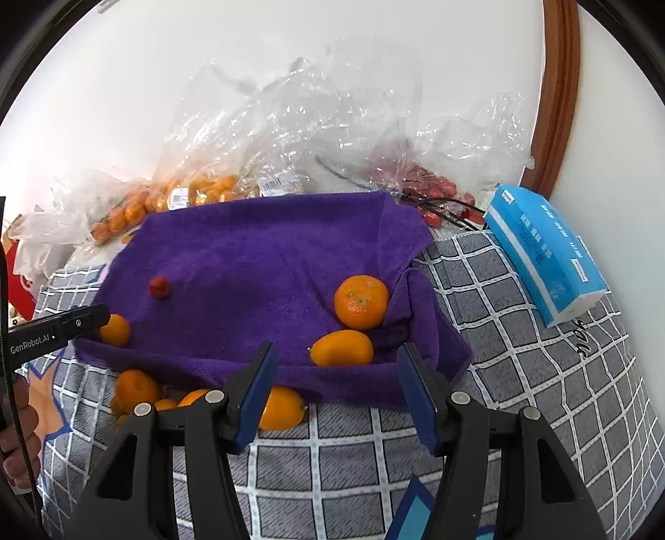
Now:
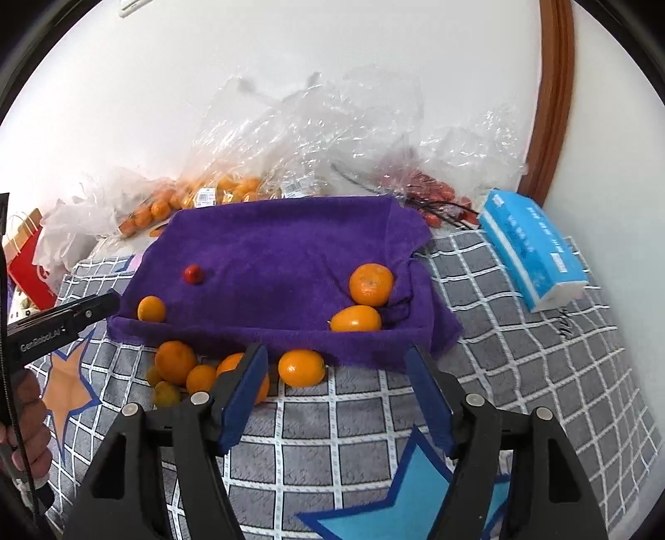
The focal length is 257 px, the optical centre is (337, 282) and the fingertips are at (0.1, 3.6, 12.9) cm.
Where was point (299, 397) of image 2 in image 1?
[274, 439]
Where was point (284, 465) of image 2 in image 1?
[260, 517]
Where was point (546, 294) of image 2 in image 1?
[566, 307]
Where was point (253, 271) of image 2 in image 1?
[225, 282]
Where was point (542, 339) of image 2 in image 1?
[560, 359]
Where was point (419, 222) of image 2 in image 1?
[417, 222]
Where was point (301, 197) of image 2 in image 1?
[280, 196]
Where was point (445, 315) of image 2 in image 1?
[451, 336]
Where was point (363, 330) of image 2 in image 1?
[350, 362]
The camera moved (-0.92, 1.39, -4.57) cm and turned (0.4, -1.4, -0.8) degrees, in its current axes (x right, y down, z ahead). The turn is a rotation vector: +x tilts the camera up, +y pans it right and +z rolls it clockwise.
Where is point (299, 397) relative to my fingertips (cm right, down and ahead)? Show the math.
Match in image 1: (274, 439)
Lens distortion: too large to triangulate
Depth ≈ 19.4 cm
Right of the camera ≈ -3.2 cm
Down from the camera ≈ 9.4 cm
From the fingertips = (right, down, depth) - fingertips = (-3.2, 9.4, 19.4) - (0.1, 3.6, 12.9) = (-3.3, 5.8, 6.5) cm
Between the fingers? no
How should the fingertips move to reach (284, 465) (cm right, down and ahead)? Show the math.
Match in image 1: (260, 517)
Lens distortion: too large to triangulate
Depth ≈ 15.2 cm
Right of the camera ≈ -4.0 cm
Down from the camera ≈ 13.6 cm
From the fingertips = (right, down, depth) - fingertips = (-4.0, 13.6, 15.2) - (0.1, 3.6, 12.9) = (-4.1, 10.0, 2.3) cm
Between the fingers? no
